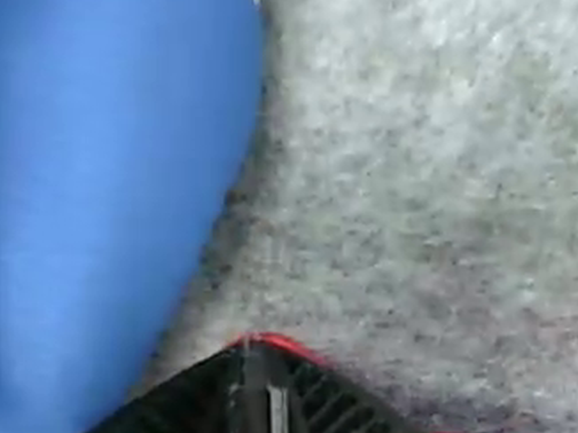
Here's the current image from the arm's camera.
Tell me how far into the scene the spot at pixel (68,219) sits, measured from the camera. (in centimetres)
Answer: I'd estimate 9.9 cm.
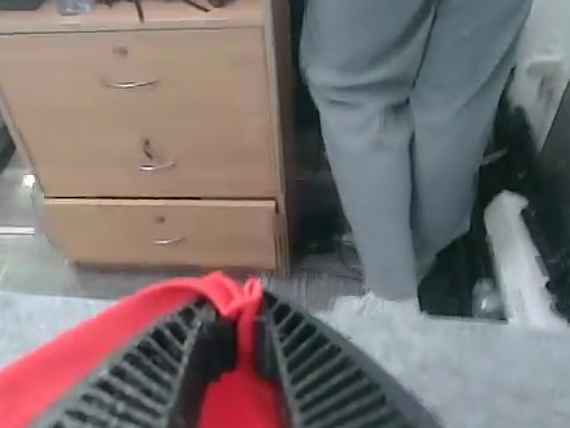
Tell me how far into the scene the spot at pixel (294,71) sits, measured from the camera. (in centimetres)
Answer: I'd estimate 113.1 cm.
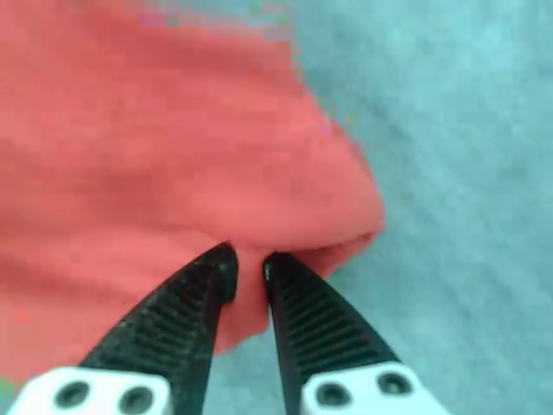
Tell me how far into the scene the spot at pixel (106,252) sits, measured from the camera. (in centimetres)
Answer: I'd estimate 12.8 cm.
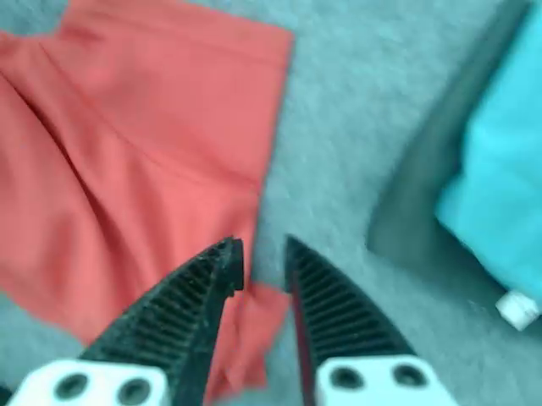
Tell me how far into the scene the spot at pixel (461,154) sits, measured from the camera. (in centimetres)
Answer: I'd estimate 20.4 cm.
